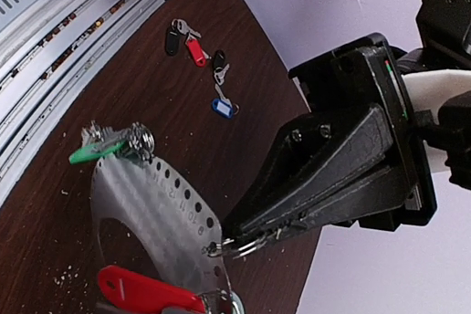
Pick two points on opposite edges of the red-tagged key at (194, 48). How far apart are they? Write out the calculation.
Physical span ≈ 5.5 cm
Edge pixels: (188, 35), (203, 66)
Apparent span = √((203 − 188)² + (66 − 35)²) = 34 px
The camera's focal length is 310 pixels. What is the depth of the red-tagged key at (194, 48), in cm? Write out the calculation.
Depth = focal length × physical span ÷ apparent span = 310 × 5.5 ÷ 34 = 50.1 cm
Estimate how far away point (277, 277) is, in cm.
63.9
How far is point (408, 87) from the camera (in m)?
0.124
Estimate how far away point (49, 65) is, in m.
0.307
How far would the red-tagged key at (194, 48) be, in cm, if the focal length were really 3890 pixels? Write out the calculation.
Depth = focal length × physical span ÷ apparent span = 3890 × 5.5 ÷ 34 = 629.3 cm
